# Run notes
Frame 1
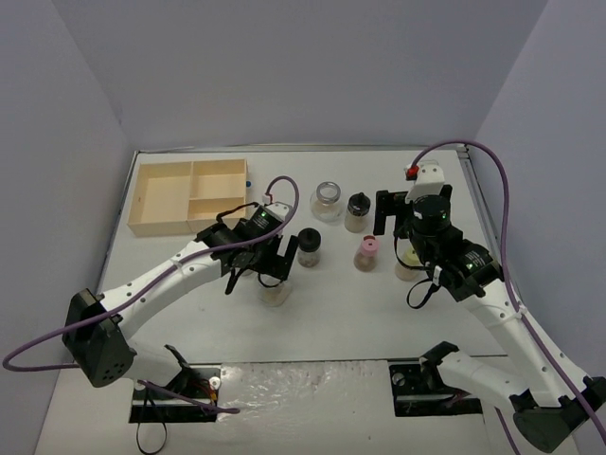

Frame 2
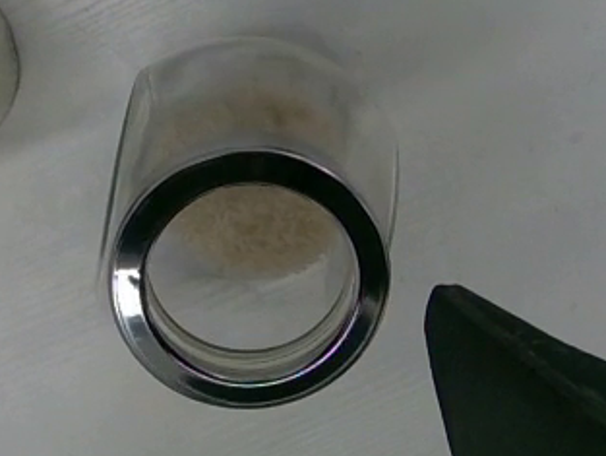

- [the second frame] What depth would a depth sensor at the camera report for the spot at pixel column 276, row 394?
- The camera is 7.5 inches from the spot at pixel column 276, row 394.
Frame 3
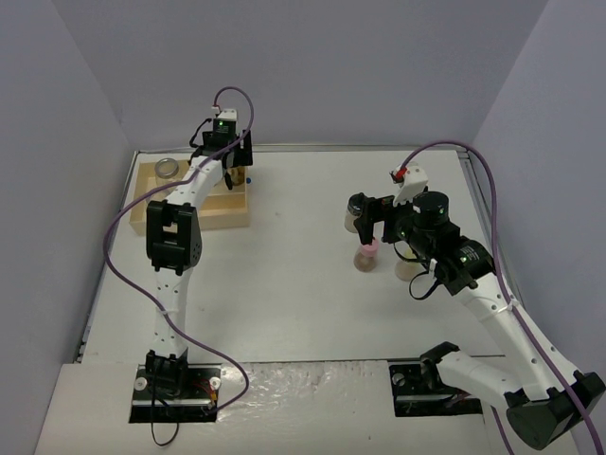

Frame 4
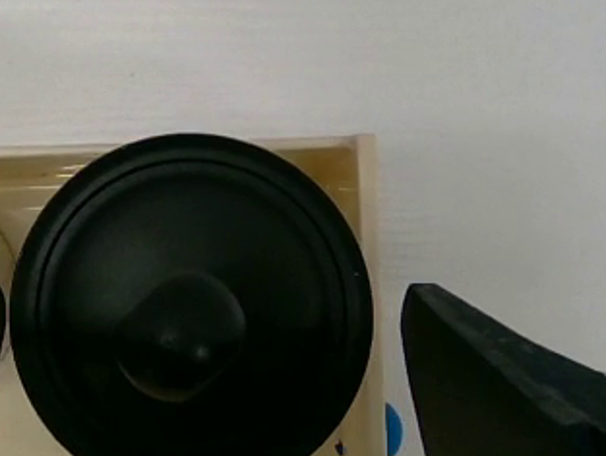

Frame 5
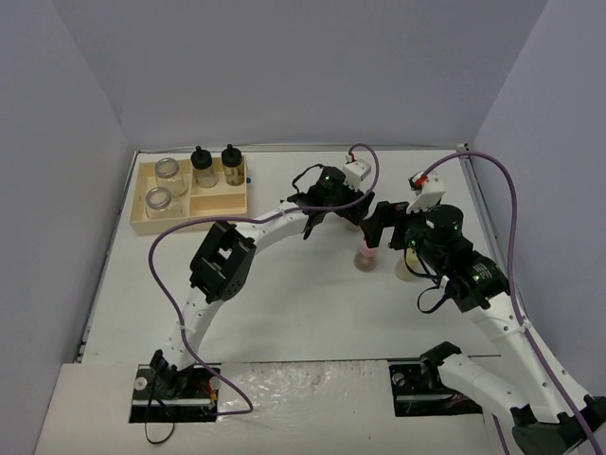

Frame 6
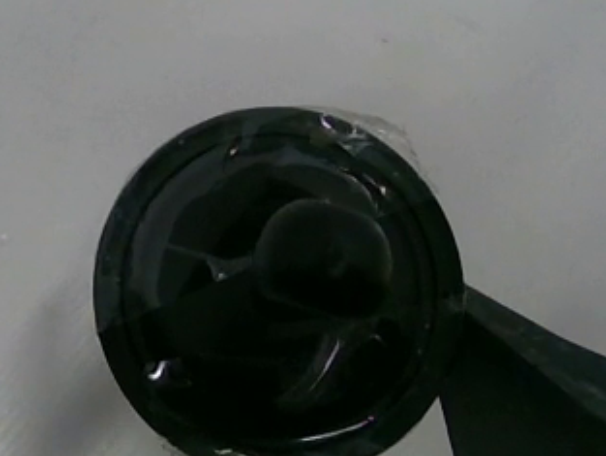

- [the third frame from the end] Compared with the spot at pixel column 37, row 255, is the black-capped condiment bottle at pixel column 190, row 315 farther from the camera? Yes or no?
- no
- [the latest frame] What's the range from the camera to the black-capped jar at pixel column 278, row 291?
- It's 3.7 inches away.
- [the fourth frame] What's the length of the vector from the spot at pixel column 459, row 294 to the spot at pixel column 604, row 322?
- About 1.8 inches.
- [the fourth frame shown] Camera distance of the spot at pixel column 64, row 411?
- Around 4.9 inches.
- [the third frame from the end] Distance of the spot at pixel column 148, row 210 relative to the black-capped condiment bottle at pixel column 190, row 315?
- Around 1.6 inches.
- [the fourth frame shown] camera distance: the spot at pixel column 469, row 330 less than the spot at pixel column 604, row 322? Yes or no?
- yes
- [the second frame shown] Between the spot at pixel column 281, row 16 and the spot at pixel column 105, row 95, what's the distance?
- They're about 2.7 inches apart.
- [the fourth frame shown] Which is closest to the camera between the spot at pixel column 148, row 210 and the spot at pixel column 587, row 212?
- That would be the spot at pixel column 148, row 210.
